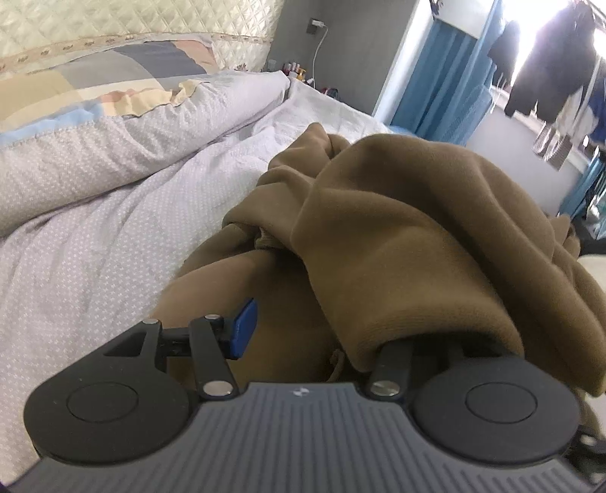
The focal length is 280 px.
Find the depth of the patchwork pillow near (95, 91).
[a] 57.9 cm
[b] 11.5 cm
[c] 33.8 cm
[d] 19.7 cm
c
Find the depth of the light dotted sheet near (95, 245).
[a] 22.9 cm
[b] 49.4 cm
a
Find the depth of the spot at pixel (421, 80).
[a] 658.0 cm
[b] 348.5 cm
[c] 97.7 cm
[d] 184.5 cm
d
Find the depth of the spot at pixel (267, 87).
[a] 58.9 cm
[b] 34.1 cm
a
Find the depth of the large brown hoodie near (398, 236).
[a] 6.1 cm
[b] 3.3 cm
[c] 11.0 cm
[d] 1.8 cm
c
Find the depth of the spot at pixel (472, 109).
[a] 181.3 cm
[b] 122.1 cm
b
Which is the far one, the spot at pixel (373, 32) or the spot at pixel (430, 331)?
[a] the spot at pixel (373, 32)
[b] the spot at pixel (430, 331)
a
